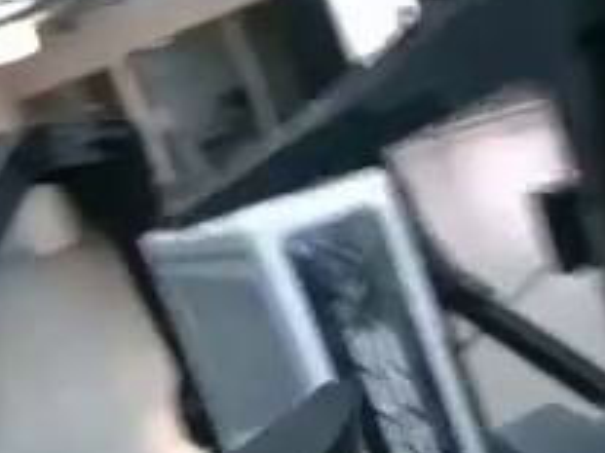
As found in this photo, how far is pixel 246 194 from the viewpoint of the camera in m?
0.188

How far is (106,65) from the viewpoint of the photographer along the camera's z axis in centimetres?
399.4

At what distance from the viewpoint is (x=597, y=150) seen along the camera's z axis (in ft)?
0.591

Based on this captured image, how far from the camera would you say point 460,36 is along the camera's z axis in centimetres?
17.4

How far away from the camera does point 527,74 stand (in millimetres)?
175

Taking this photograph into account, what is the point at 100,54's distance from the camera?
3.989 m

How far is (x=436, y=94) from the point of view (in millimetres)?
176

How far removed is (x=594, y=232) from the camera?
0.610 ft
